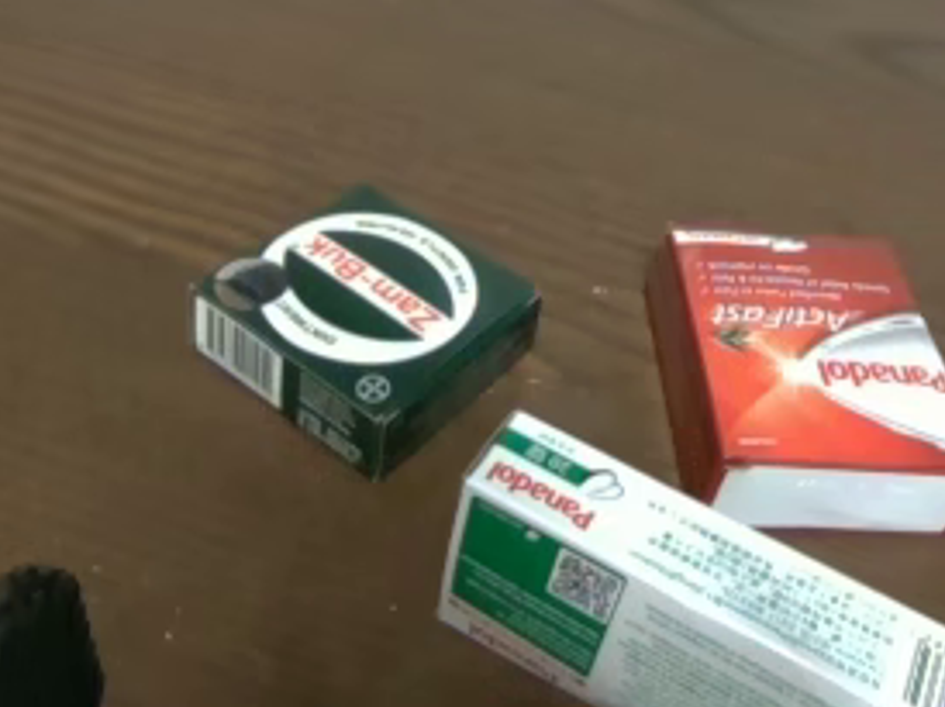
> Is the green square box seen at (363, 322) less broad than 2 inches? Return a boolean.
False
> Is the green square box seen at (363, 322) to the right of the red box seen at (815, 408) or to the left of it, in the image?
Left.
